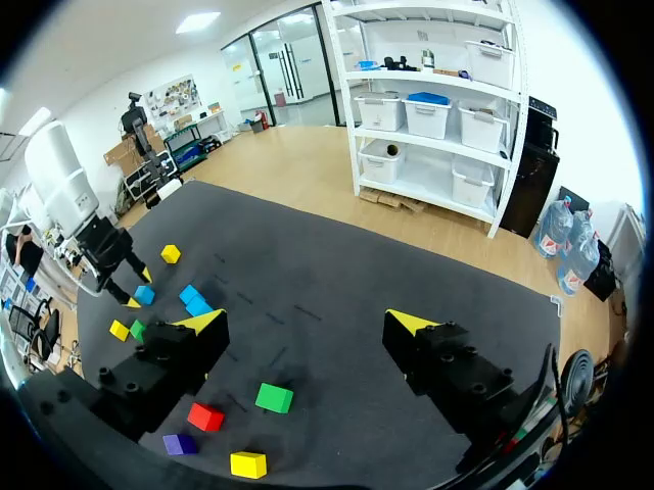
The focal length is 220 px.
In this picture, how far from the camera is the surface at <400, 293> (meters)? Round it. Roughly 0.28 m from the viewpoint.
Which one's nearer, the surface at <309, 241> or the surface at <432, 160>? Pretty sure it's the surface at <309, 241>.
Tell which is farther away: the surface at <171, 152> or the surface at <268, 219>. The surface at <171, 152> sits farther back.
